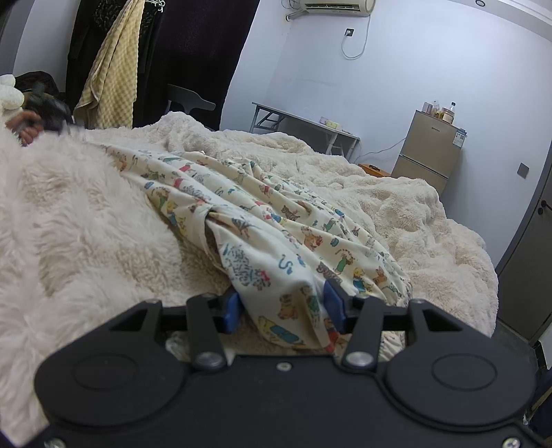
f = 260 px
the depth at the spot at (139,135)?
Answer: 877 millimetres
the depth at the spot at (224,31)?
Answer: 1853 millimetres
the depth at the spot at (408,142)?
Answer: 1512 millimetres
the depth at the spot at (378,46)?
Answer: 1869 millimetres
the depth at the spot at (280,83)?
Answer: 2633 millimetres
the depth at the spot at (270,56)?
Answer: 2500 millimetres
